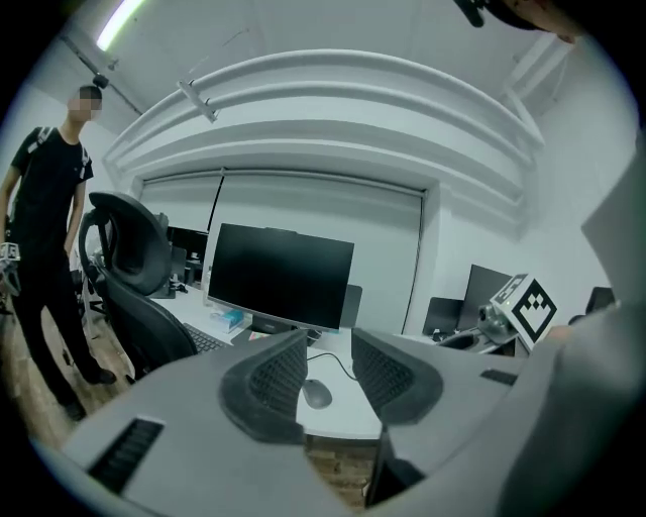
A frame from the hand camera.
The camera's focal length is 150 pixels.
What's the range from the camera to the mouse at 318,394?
about 305 millimeters
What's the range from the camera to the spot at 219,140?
about 1004 millimeters
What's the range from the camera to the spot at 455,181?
about 852 millimeters
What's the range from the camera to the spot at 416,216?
about 1063 millimeters
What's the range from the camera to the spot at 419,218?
about 1061 millimeters
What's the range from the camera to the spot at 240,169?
about 1149 millimeters
